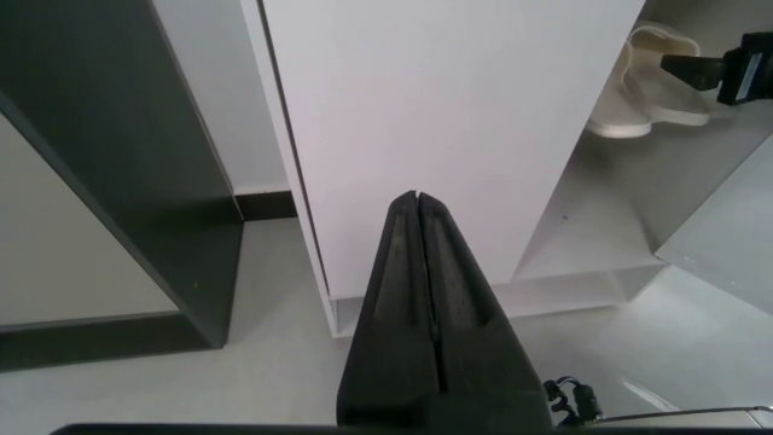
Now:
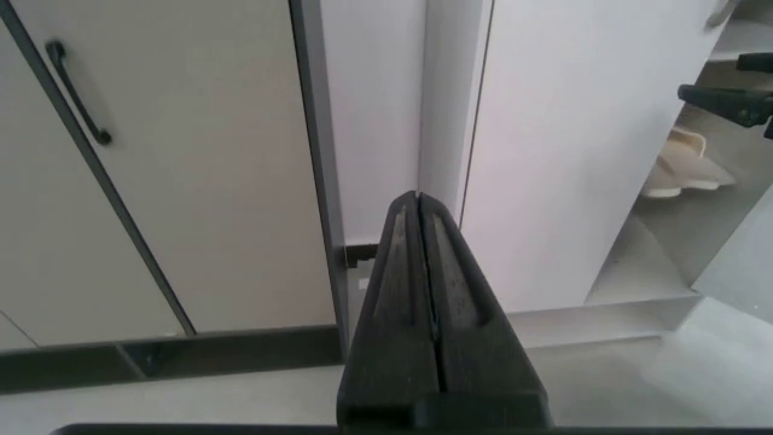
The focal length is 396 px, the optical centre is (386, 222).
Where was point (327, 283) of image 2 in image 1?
[138, 264]
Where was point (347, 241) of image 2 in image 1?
[236, 189]
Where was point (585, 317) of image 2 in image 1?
[523, 284]
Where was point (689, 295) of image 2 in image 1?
[650, 263]
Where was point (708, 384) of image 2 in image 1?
[661, 366]
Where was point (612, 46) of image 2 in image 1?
out of view
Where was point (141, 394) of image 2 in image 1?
out of view
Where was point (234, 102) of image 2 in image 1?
out of view
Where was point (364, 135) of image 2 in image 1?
[216, 45]
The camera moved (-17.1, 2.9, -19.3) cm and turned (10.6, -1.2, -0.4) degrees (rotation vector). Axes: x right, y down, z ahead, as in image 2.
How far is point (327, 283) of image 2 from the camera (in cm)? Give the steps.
In image 1: (138, 264)
Lens distortion: small
Without the rotation = (138, 264) rotated by (-10.6, 1.2, 0.4) degrees = (140, 338)
Parallax in x = 140 - 327 = -187 px
Pixels from centre = 140 - 386 = -246 px
Depth = (focal length * move right - pixels from centre * move ahead) / parallax = (396 * (-17.1) - (-246) * (-19.3)) / (-187) = (-6771.6 - 4747.8) / (-187) = -11519.4 / (-187) = 61.6 cm
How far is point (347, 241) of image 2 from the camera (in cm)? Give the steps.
In image 1: (236, 189)
Lens distortion: small
Without the rotation = (236, 189) rotated by (-10.6, 1.2, 0.4) degrees = (245, 261)
Parallax in x = 245 - 347 = -102 px
Pixels from centre = 245 - 386 = -141 px
Depth = (focal length * move right - pixels from centre * move ahead) / parallax = (396 * (-17.1) - (-141) * (-19.3)) / (-102) = (-6771.6 - 2721.3) / (-102) = -9492.9 / (-102) = 93.1 cm
